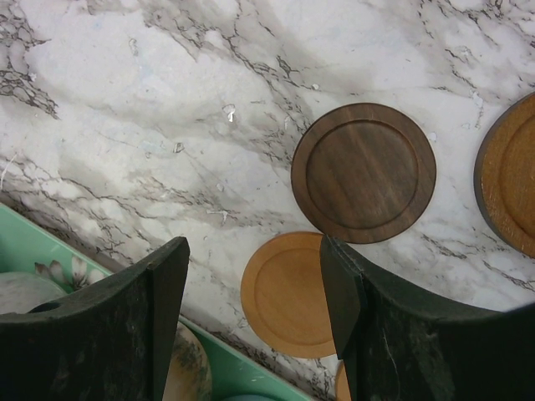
Q1. Width of the larger brown coaster at pixel [364, 167] greater than 200 mm? (Y/N)
A1. N

Q2. For this image, determine the depth of the light orange coaster at pixel [282, 294].
A2. roughly 228 mm

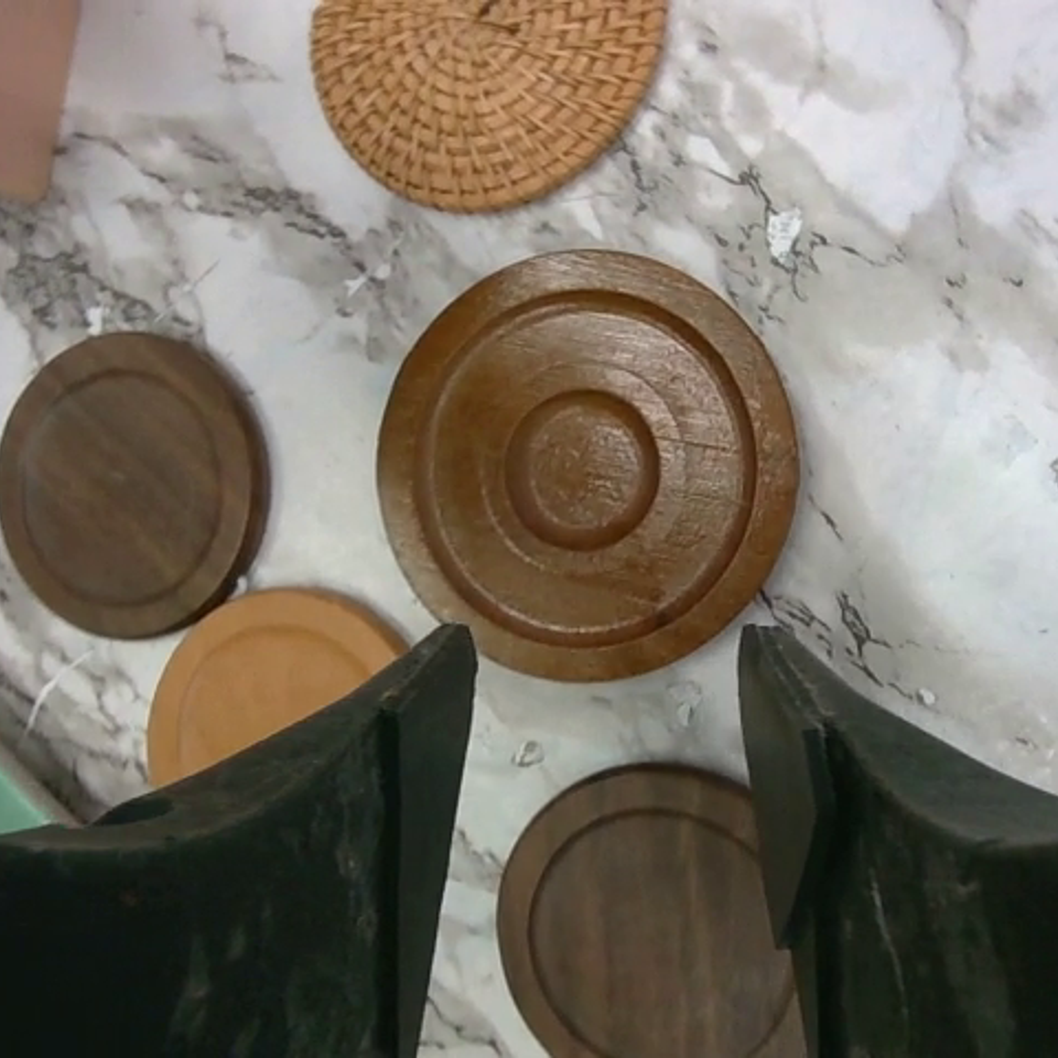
Q3. For this image, determine the depth of the dark brown round wooden coaster at pixel [128, 468].
A3. roughly 251 mm

